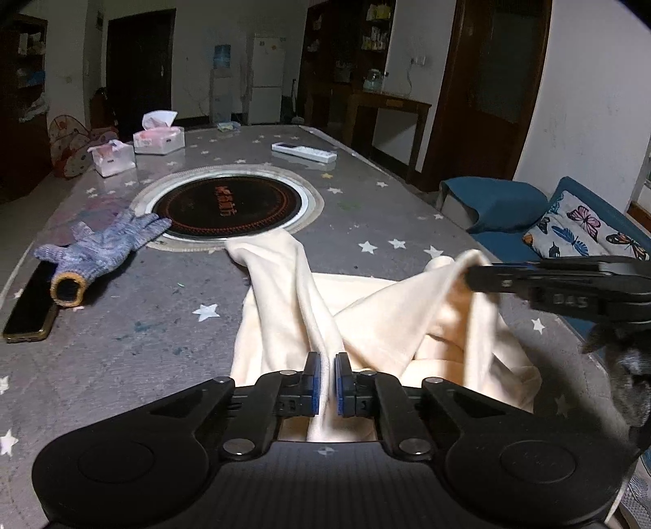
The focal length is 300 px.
Euclidean point (257, 189)–the cream garment located at (399, 322) - 38.0 centimetres
Euclidean the remote located at (303, 151)–the blue knit glove located at (102, 244) - 47.7 centimetres
Euclidean the grey star-patterned table located at (143, 326)–the round black hob located at (228, 204) - 25.8 centimetres
Euclidean point (368, 180)–point (115, 192) - 48.9 centimetres
Euclidean point (245, 58)–point (367, 69) - 202.1 centimetres
